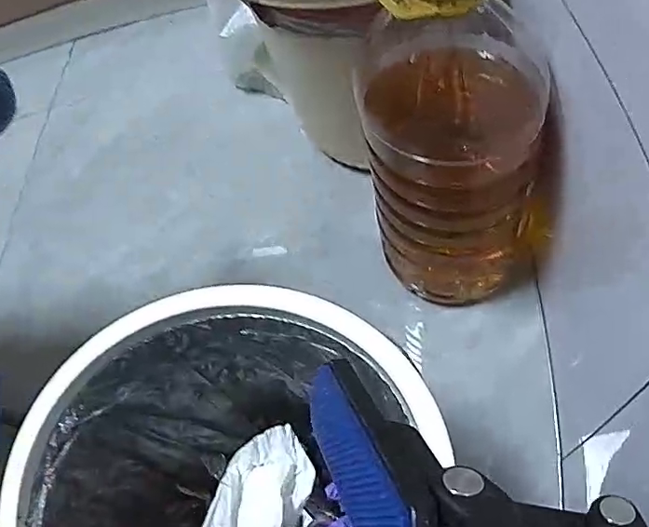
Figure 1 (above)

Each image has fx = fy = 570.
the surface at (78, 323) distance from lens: 0.65 m
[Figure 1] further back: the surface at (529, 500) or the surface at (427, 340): the surface at (427, 340)
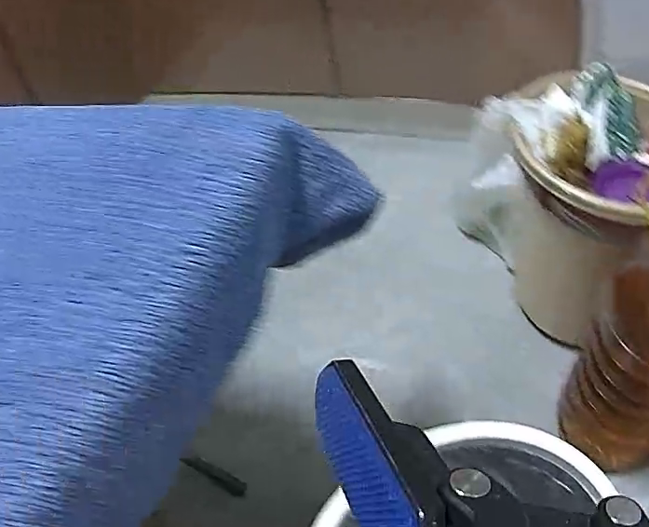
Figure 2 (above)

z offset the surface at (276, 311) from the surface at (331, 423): 0.75 m
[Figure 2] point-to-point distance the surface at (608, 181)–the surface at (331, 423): 0.59 m
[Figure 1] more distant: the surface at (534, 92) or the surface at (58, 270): the surface at (58, 270)
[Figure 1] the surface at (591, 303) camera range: 0.41 m
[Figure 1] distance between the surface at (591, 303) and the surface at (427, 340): 0.20 m
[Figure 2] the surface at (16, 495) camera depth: 0.20 m
